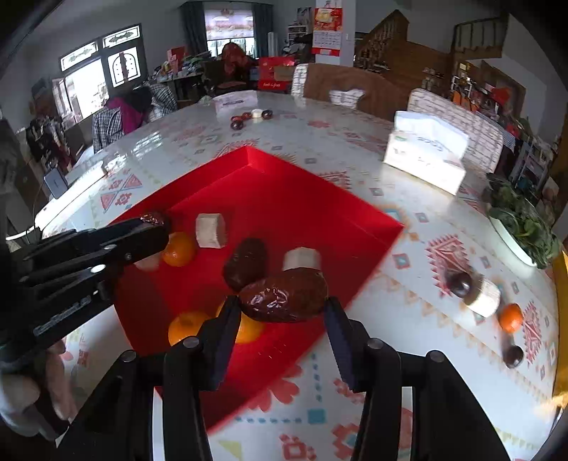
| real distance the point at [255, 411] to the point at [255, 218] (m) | 0.185 |
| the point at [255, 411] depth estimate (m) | 0.119 |
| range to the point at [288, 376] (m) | 0.136 |
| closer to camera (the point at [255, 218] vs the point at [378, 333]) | point at [378, 333] |
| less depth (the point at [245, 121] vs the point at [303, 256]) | point at [303, 256] |
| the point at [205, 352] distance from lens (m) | 0.072 |
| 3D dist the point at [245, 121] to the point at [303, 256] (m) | 0.430 |
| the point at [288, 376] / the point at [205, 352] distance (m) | 0.089 |
